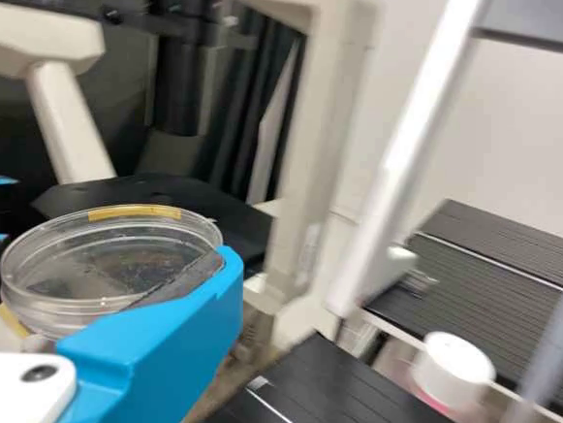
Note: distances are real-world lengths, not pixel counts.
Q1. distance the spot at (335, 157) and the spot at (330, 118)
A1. 35 millimetres

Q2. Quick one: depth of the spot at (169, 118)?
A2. 362 millimetres

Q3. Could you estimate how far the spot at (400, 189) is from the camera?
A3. 320 millimetres

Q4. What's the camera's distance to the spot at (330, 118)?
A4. 279 millimetres

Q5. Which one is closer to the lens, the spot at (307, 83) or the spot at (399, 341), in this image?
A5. the spot at (307, 83)

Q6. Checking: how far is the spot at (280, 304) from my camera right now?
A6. 323 millimetres

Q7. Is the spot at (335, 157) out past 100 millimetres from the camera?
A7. yes

